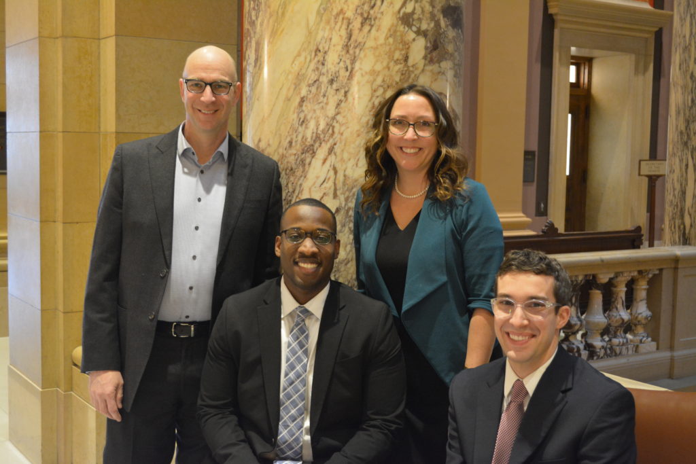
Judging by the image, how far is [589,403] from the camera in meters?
1.87

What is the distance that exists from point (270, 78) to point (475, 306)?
1226 millimetres

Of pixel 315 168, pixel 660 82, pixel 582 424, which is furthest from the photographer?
pixel 660 82

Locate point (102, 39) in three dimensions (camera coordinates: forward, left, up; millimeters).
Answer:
(4324, 1362, 1066)

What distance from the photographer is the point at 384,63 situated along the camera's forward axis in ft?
8.88

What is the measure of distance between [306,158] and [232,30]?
2.01m

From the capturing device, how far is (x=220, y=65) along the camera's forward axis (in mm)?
2551

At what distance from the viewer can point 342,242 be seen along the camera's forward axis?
9.10 ft

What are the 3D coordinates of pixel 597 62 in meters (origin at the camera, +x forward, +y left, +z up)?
(11.82, -3.78, 2.56)

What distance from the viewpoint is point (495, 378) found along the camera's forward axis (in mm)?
2043

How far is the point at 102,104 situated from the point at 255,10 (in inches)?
63.8

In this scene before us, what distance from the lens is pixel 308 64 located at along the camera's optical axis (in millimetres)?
2828

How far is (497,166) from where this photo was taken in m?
9.32

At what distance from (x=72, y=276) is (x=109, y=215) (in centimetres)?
196

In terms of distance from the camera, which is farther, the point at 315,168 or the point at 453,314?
the point at 315,168

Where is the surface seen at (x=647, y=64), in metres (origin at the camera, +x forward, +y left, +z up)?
(11.48, -4.40, 2.47)

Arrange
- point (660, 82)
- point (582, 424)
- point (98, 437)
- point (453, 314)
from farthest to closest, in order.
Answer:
point (660, 82), point (98, 437), point (453, 314), point (582, 424)

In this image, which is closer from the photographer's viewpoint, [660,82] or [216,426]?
[216,426]

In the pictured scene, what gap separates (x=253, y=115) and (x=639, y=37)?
386 inches

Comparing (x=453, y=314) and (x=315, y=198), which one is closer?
(x=453, y=314)

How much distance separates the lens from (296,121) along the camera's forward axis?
287 cm

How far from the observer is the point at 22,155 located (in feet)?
15.0

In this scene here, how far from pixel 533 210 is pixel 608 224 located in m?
2.01
